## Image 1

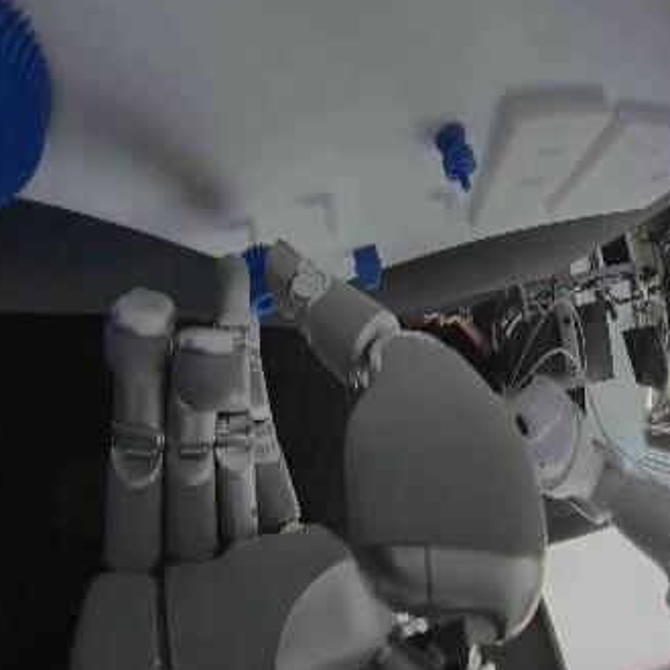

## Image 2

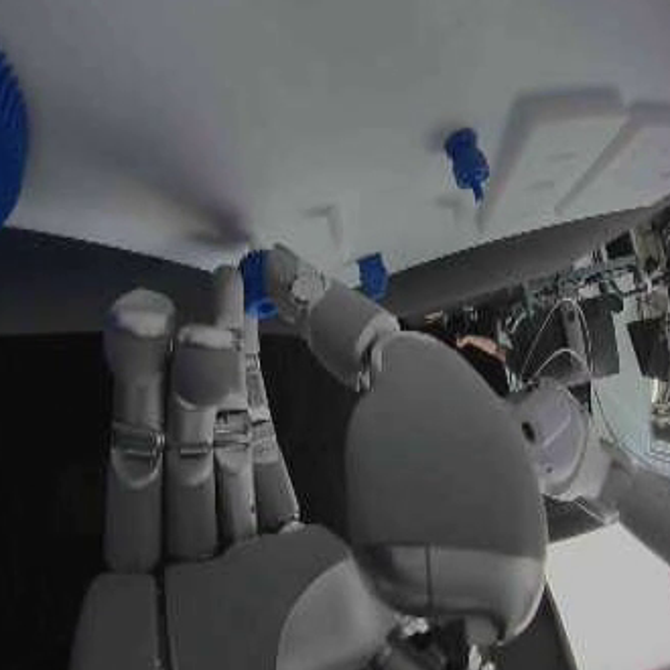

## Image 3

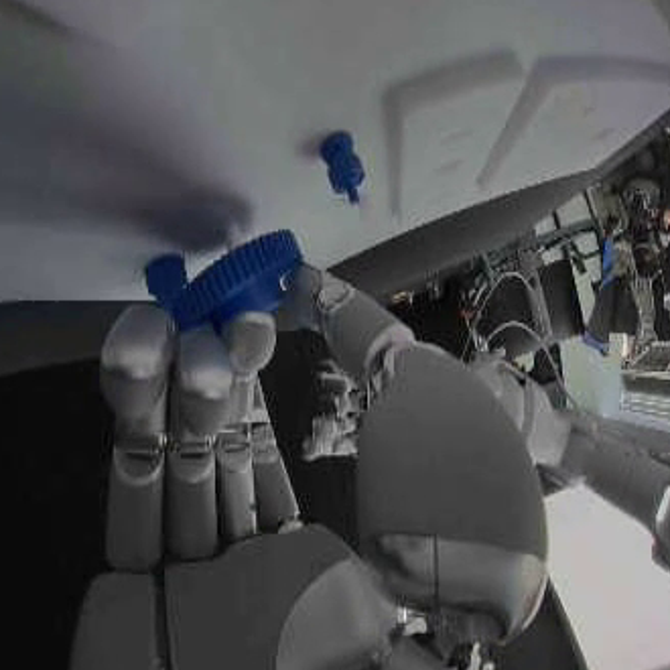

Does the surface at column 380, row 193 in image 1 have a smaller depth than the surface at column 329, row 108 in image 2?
no
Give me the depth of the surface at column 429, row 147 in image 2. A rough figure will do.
around 10 centimetres
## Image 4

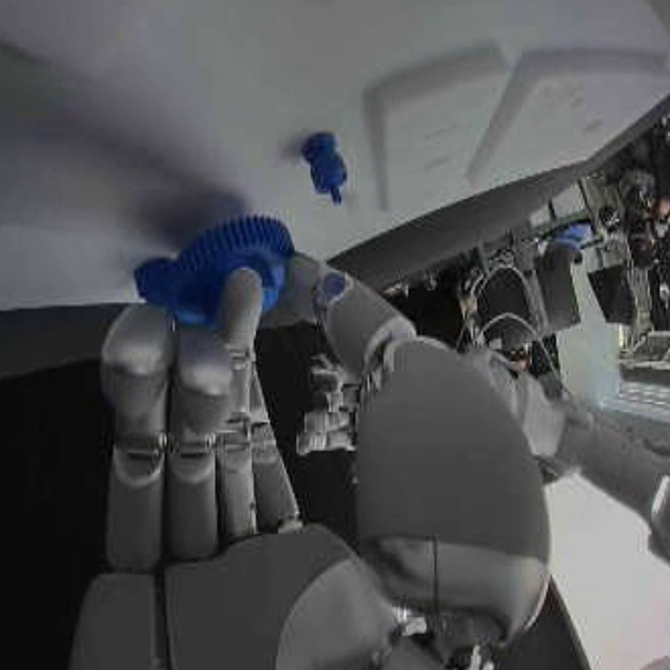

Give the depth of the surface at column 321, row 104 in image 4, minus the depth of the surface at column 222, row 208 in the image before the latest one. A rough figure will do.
-3 centimetres
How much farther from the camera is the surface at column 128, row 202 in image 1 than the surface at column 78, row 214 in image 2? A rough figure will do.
2 centimetres
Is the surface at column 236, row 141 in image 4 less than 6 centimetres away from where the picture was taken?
no
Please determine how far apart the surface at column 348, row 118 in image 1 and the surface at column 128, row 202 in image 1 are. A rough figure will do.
around 9 centimetres
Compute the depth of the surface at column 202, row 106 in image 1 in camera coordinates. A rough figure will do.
around 6 centimetres
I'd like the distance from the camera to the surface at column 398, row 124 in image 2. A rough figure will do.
around 8 centimetres
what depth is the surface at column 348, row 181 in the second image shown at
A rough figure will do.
around 11 centimetres
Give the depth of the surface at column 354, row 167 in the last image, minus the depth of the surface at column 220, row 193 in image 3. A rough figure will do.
3 centimetres
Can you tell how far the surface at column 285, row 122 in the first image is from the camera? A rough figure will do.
around 8 centimetres
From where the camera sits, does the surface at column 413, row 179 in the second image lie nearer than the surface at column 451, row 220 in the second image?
yes
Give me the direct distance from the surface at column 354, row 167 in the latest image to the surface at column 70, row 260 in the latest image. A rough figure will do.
around 13 centimetres
